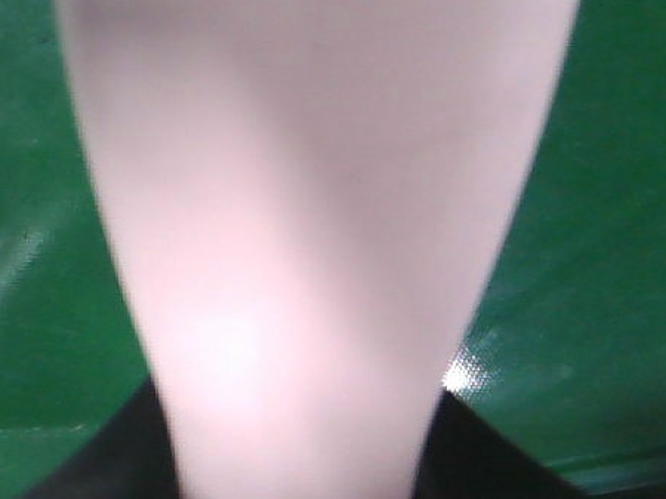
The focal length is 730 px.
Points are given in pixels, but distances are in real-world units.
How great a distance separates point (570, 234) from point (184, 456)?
11.5 cm

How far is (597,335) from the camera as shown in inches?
7.19

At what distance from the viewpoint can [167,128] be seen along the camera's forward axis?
7.8cm

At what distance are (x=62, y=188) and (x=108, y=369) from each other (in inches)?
1.97

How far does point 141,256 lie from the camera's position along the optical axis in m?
0.083

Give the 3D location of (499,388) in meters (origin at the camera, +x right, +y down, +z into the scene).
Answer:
(0.041, 0.034, 0.189)

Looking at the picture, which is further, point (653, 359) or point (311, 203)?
point (653, 359)

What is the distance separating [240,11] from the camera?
72mm

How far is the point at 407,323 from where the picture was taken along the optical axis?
0.261ft

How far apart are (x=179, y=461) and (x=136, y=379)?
11.1cm

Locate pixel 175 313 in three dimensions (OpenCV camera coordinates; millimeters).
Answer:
(-17, 7, 80)

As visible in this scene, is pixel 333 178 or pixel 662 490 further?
pixel 662 490

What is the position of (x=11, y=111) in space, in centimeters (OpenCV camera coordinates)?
(-6.8, -2.9, 15.0)

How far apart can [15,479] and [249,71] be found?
0.558 ft

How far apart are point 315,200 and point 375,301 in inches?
0.50

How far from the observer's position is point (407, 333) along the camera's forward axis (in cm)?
7.9

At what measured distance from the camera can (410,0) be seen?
6.8 centimetres

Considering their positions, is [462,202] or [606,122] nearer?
[462,202]

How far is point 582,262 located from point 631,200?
1.8 cm

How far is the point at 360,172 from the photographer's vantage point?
75 mm

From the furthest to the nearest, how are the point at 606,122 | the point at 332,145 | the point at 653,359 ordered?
the point at 653,359 > the point at 606,122 > the point at 332,145

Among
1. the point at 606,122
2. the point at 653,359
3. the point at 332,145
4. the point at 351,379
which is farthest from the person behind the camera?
the point at 653,359

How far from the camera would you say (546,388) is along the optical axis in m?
0.189
